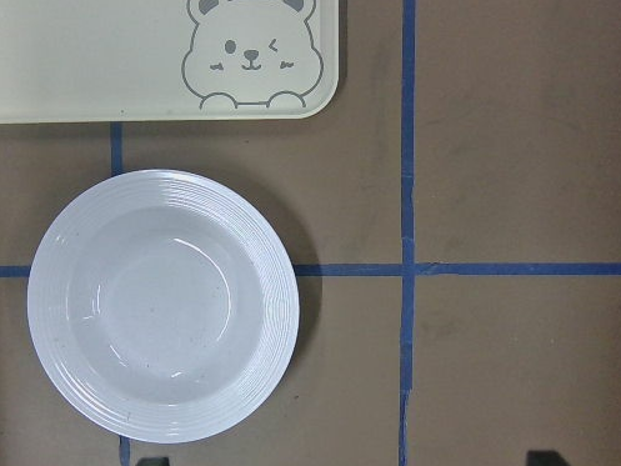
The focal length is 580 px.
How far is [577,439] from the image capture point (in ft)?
1.565

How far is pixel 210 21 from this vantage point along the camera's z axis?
479 millimetres

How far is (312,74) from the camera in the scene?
47.5 centimetres

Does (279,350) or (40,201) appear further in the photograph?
(40,201)

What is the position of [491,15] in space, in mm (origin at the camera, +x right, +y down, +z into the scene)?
(144, -172, 465)

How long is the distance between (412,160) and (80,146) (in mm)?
280

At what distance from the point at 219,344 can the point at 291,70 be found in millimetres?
236

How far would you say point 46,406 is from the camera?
507 mm

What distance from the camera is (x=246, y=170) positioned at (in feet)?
1.590

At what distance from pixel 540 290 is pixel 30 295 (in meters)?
0.417

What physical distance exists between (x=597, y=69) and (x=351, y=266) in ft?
0.820

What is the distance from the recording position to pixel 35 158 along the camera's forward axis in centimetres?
49.6

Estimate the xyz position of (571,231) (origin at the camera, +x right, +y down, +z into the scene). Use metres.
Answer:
(0.211, -0.001, 0.470)

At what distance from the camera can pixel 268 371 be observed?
0.466 meters

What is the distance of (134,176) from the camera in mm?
458

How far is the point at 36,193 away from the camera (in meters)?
0.498

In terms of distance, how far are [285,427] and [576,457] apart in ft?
0.807

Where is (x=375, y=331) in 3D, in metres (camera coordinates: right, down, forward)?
(0.055, 0.083, 0.484)

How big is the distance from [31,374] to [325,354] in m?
0.262
